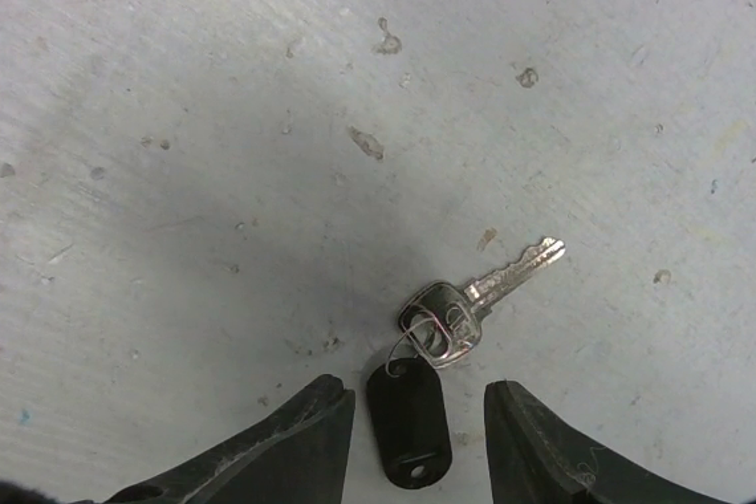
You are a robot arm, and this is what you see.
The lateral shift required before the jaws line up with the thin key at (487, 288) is twenty millimetres right.
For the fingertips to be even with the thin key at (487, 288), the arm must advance thirty-one millimetres.
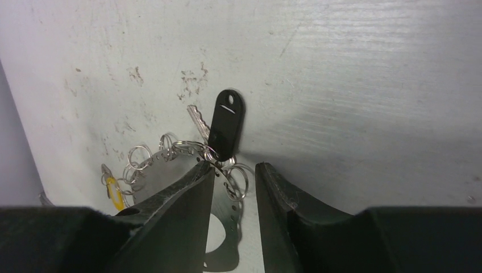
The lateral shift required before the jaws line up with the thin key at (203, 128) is twenty-three millimetres left.
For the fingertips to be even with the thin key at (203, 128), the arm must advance thirty-five millimetres.
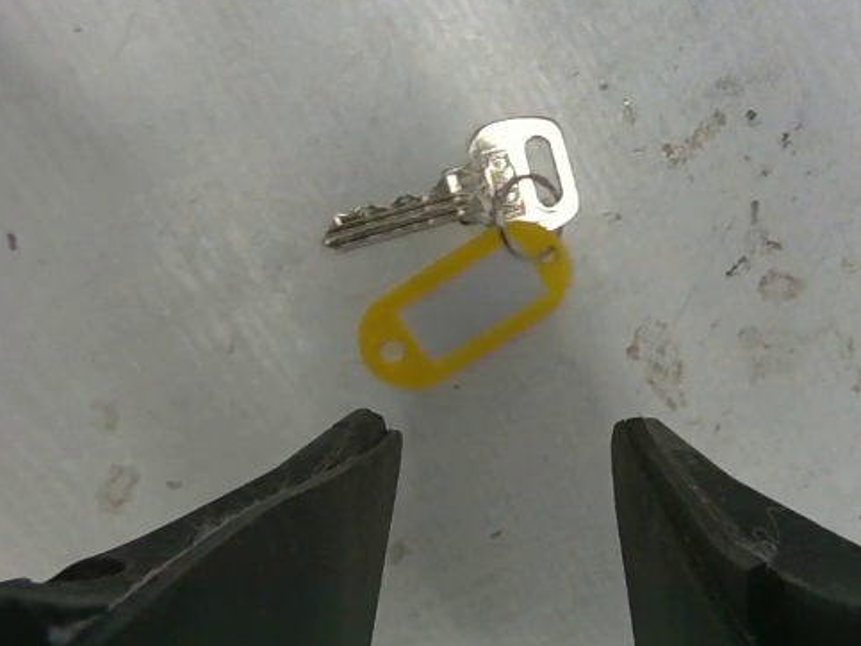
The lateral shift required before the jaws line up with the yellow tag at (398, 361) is twenty-three millimetres left.
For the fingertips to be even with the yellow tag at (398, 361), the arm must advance twenty-two millimetres.
